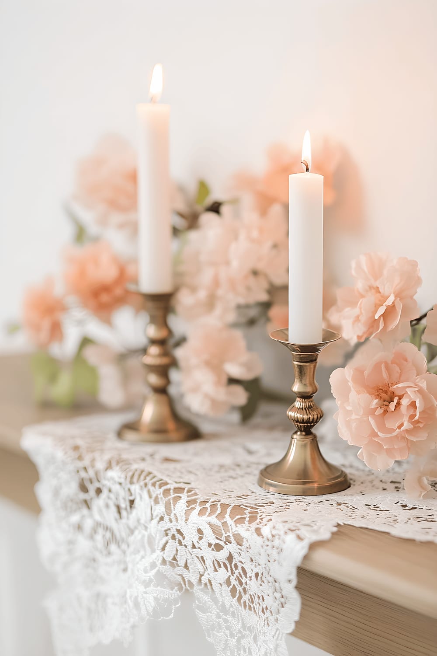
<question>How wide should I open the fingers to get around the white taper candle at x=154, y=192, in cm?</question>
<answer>2.2 cm</answer>
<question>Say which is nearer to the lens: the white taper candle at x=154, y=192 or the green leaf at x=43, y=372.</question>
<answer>the white taper candle</answer>
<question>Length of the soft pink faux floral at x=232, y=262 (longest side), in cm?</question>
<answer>10.5 cm</answer>
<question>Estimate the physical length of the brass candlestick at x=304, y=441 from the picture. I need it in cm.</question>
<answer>9.1 cm</answer>
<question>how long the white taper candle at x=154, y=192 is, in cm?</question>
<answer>15.9 cm</answer>
